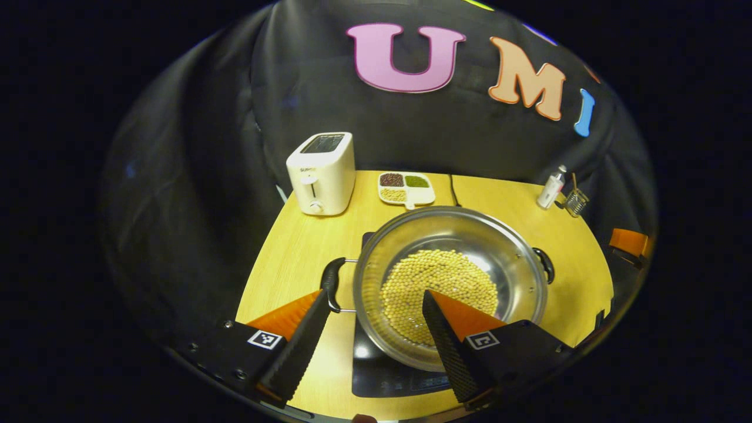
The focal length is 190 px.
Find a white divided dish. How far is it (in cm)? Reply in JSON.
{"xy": [407, 189], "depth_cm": 51.2}
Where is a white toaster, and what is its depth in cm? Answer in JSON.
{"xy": [322, 173], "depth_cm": 35.7}
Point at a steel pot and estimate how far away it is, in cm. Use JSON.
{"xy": [449, 281], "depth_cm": 25.7}
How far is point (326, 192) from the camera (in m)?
0.394
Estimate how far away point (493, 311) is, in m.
0.211
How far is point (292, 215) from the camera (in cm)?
44.6
